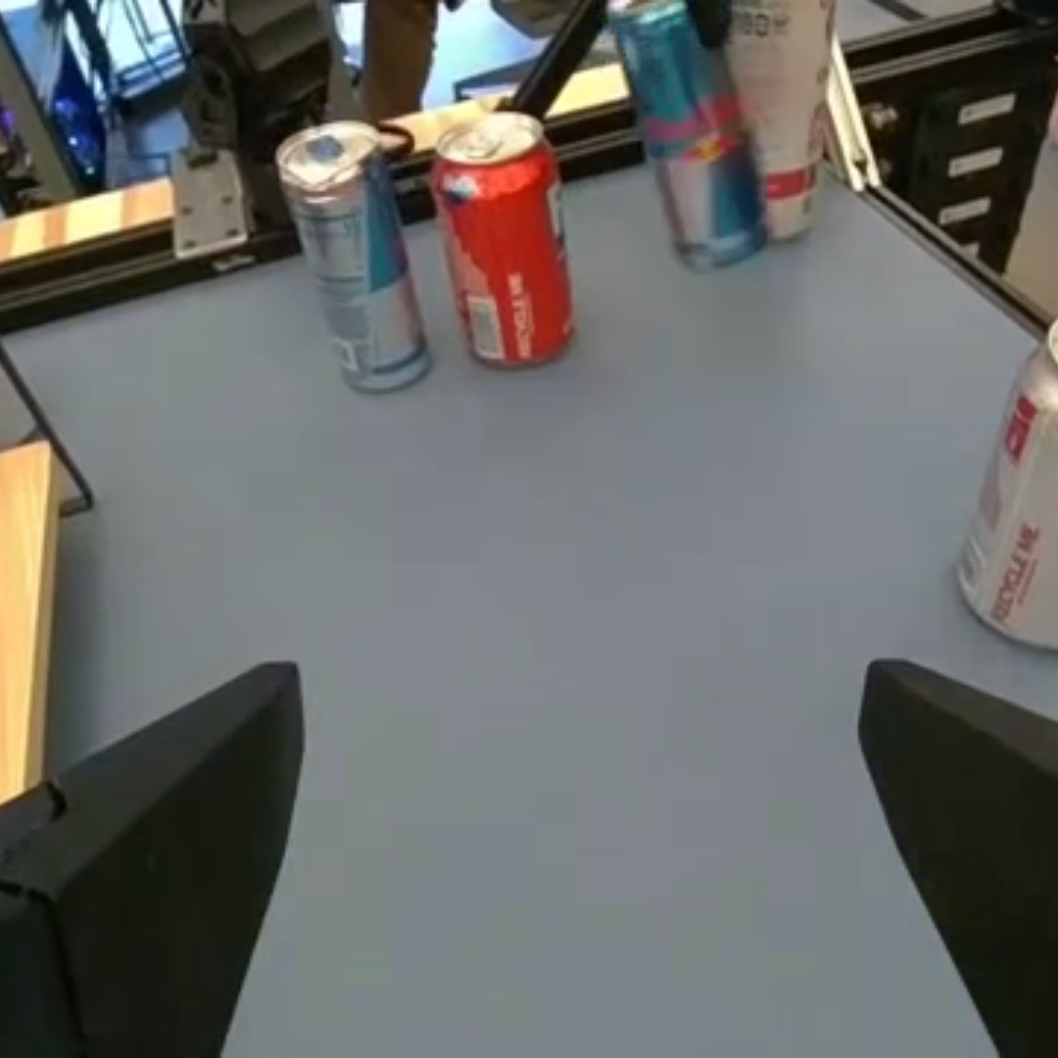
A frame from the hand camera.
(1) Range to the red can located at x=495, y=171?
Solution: 46.3 cm
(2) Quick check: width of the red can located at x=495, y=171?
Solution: 5.9 cm
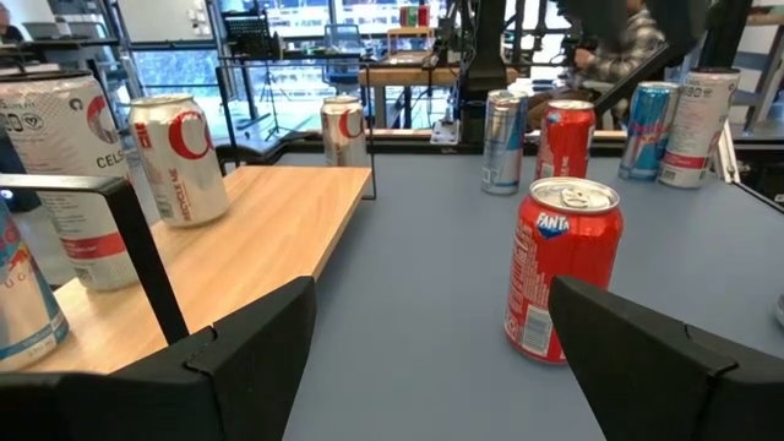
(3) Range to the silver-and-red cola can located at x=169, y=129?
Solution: 34.3 cm
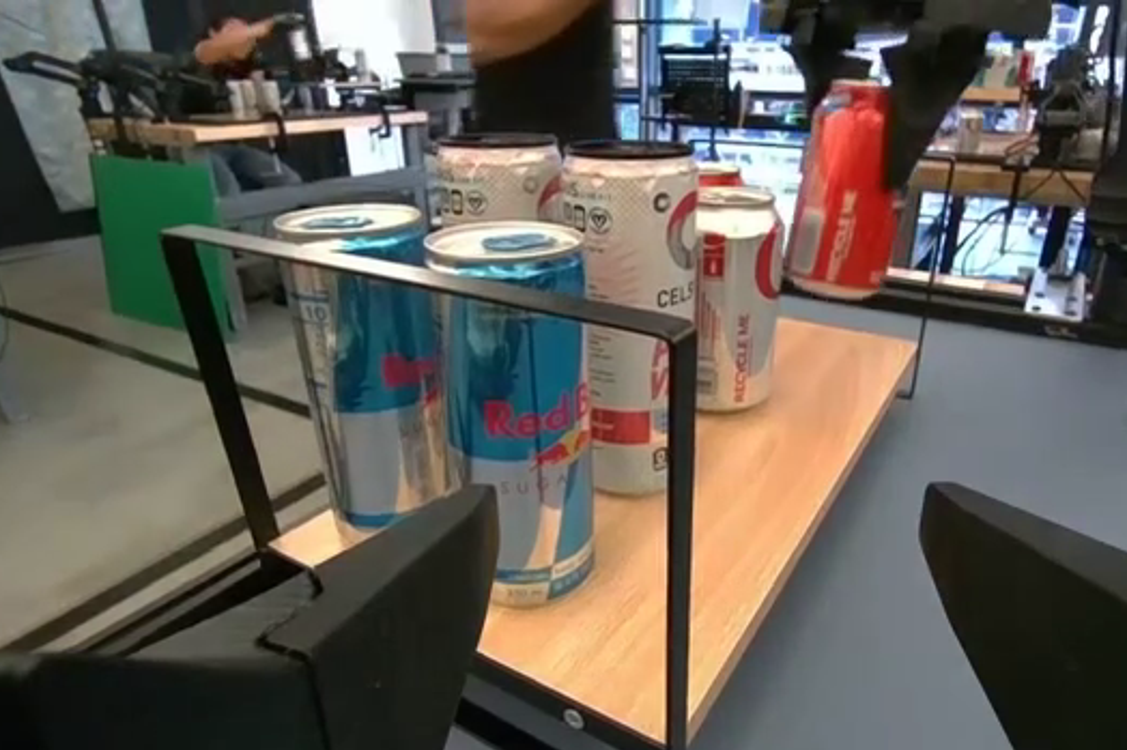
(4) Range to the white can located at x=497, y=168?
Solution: 29.7 cm
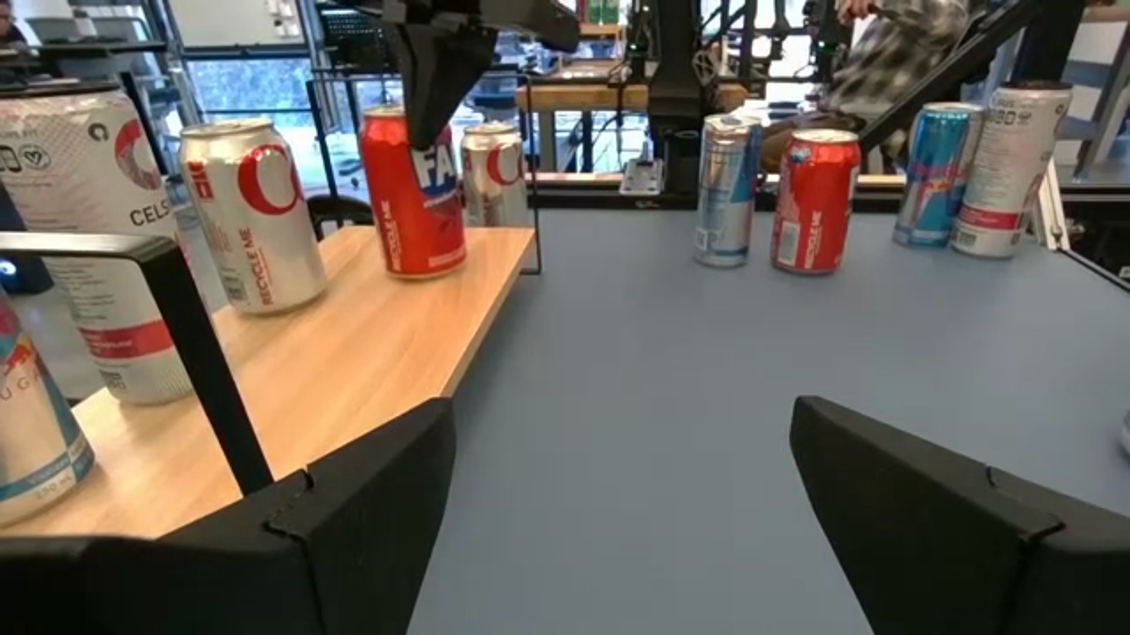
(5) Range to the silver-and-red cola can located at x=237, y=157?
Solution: 33.7 cm
